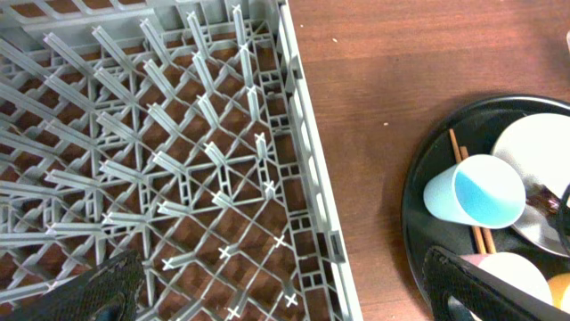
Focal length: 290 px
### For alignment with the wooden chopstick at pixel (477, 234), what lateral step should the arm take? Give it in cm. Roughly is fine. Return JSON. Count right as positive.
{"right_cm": 25}

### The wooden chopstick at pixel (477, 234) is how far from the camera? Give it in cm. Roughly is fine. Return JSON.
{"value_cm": 37}

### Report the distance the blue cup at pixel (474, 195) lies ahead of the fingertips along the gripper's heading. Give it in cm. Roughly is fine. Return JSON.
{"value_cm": 22}

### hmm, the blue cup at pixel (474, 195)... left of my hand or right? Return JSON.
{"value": "right"}

